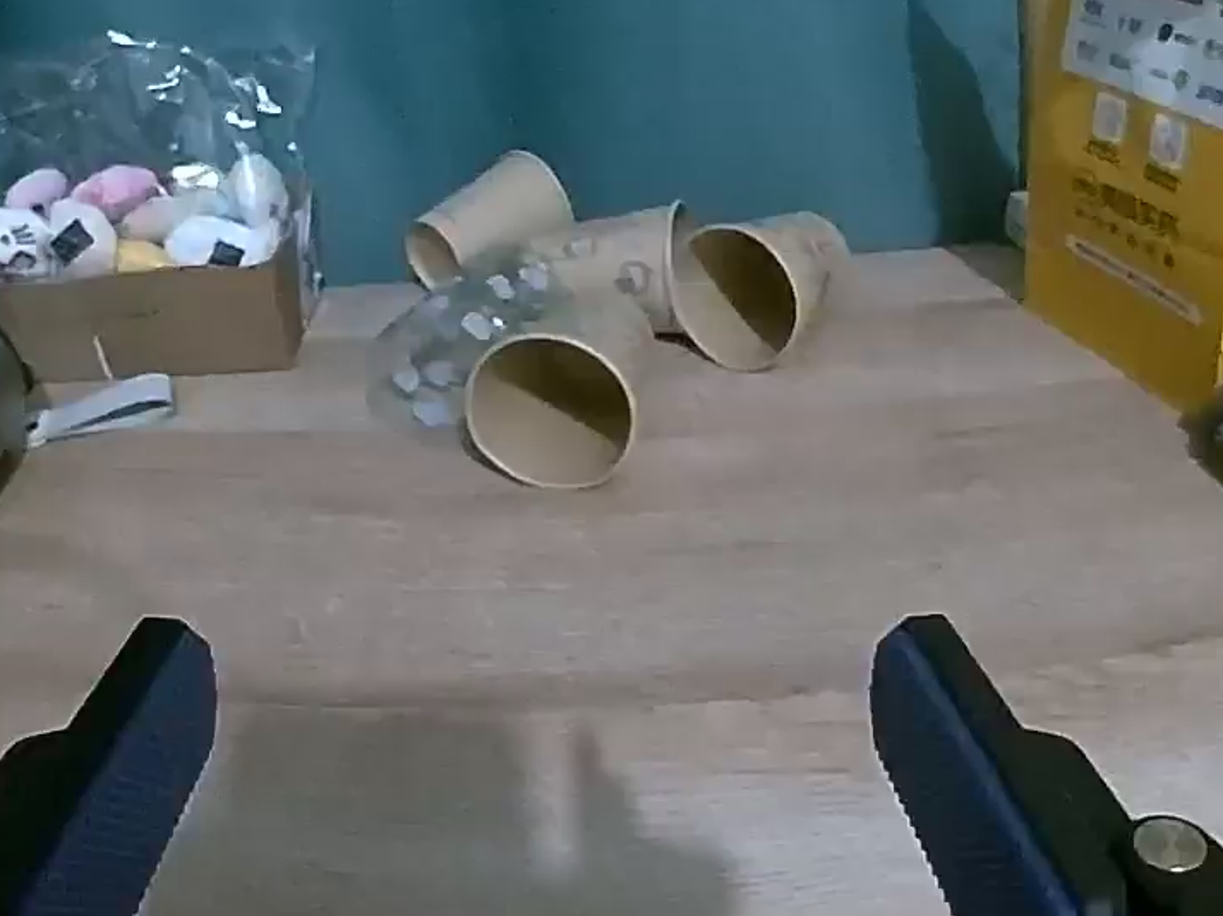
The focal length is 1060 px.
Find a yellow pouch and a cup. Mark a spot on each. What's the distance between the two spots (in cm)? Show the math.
Yellow pouch: at (1180, 168), depth ≈ 39.9 cm
Cup: at (515, 201), depth ≈ 62.6 cm
Gap across the image ≈ 29.6 cm
Depth gap = 62.6 - 39.9 = 22.7 cm
Distance = √(gap across the image² + depth gap²) = √(29.6² + 22.7²) = 37.3 cm
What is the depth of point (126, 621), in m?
0.388
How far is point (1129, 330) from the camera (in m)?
0.462
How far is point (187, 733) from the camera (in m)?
0.101
